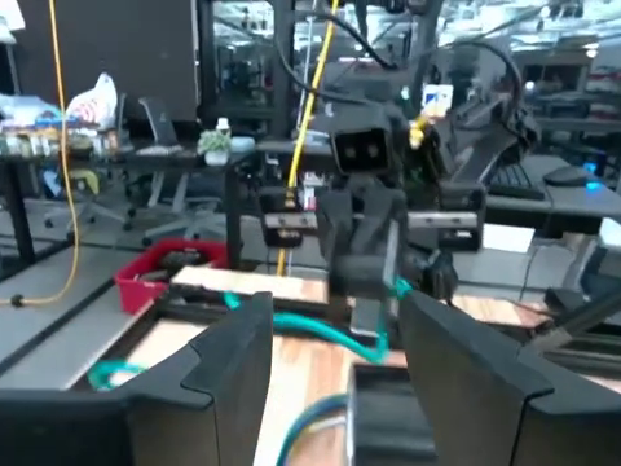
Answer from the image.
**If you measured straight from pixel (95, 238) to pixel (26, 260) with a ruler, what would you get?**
0.55 m

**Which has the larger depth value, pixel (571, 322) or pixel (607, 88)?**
pixel (607, 88)

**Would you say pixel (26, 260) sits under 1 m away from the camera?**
no

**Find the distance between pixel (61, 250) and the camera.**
2.82 m

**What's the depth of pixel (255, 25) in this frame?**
3.22 m

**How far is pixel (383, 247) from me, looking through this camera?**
0.30 m

